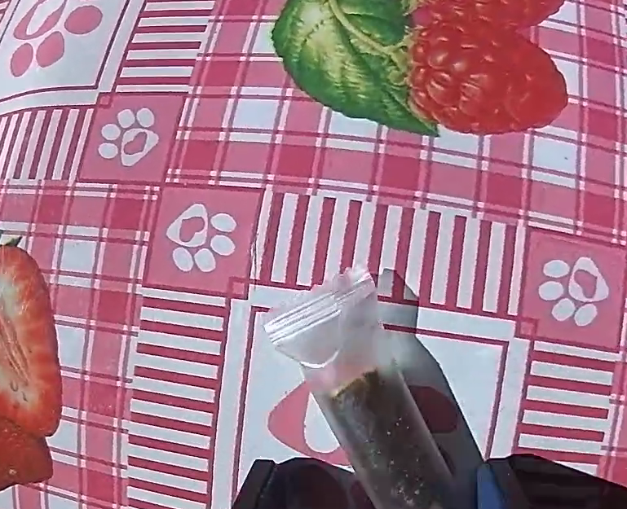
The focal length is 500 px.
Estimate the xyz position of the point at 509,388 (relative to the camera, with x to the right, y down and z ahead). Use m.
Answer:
(0.049, 0.032, 0.115)

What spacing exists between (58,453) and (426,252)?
12.0cm

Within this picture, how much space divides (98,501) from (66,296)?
60 mm

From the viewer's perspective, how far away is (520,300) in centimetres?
11.8

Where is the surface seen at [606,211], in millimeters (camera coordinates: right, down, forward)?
(77, -15, 118)

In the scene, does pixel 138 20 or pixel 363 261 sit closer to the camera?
pixel 363 261

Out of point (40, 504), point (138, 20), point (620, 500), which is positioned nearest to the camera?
point (620, 500)

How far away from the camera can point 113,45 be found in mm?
146

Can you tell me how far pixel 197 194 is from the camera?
0.436ft

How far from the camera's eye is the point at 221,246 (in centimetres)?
13.0

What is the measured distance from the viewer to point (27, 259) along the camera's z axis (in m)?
0.137

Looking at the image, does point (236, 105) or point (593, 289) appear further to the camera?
point (236, 105)

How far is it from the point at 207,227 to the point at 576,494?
0.397 ft

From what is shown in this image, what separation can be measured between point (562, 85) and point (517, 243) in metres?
0.051

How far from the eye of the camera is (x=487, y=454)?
0.112 metres

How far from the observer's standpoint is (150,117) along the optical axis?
0.139m

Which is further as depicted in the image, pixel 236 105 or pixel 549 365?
pixel 236 105

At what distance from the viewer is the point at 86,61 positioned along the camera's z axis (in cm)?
14.6

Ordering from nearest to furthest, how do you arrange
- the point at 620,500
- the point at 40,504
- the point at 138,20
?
the point at 620,500, the point at 40,504, the point at 138,20

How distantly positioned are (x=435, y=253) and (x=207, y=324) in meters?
0.061

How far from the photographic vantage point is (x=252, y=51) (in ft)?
0.453

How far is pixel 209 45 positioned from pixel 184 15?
0.017 metres

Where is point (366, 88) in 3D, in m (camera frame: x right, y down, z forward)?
(0.013, -0.046, 0.132)
